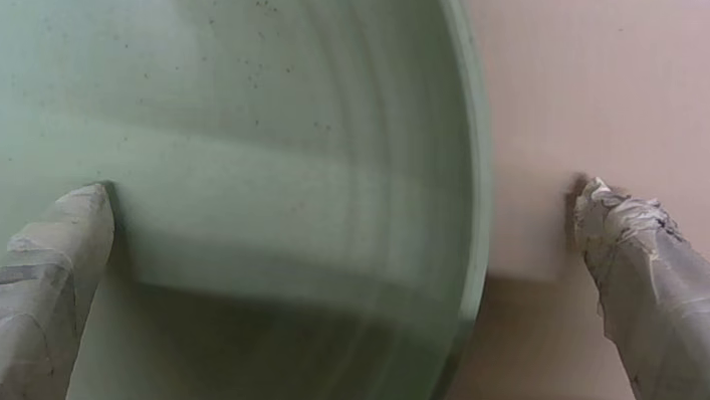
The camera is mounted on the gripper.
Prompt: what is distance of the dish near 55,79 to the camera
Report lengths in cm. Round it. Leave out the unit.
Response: 12

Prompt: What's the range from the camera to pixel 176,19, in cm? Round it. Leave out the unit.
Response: 12

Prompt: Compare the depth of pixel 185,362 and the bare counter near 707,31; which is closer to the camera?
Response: bare counter near 707,31

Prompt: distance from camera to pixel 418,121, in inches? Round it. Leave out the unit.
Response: 5

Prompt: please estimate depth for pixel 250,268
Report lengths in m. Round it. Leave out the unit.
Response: 0.14

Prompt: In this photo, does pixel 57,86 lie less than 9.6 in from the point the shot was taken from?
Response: Yes.

